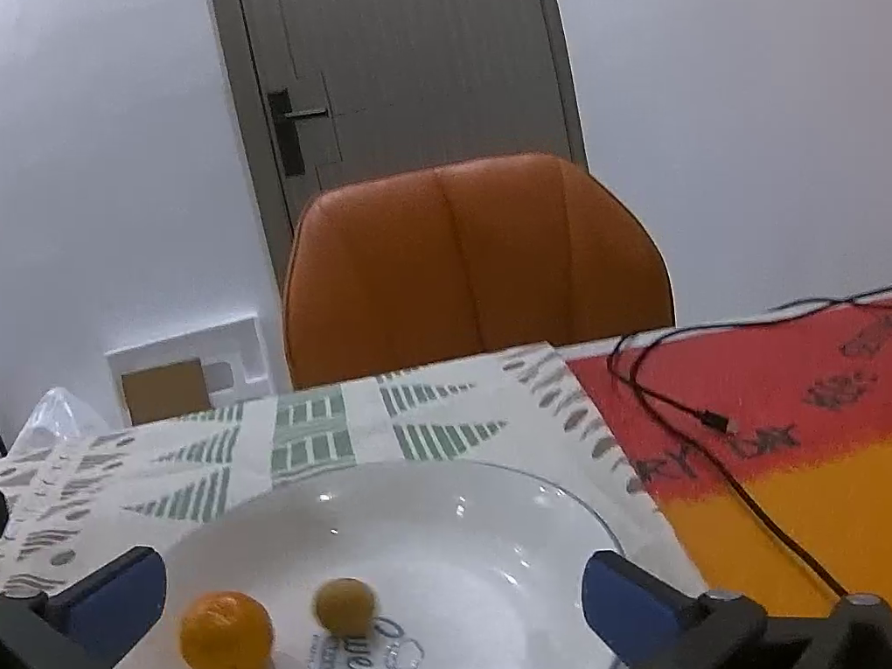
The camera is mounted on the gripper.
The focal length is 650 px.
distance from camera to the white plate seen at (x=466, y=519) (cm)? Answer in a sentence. Looking through the camera, the white plate seen at (x=466, y=519) is about 29.6 cm away.
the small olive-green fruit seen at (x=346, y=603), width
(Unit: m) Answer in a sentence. Side to side, the width of the small olive-green fruit seen at (x=346, y=603) is about 0.026 m.
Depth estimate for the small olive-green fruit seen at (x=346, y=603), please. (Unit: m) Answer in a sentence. Relative to the camera, the small olive-green fruit seen at (x=346, y=603) sits at a depth of 0.262 m.
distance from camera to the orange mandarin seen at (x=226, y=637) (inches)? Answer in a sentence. The orange mandarin seen at (x=226, y=637) is at a depth of 9.3 in.
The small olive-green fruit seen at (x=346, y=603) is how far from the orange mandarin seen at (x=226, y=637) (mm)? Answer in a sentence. The actual distance between the orange mandarin seen at (x=226, y=637) and the small olive-green fruit seen at (x=346, y=603) is close to 53 mm.
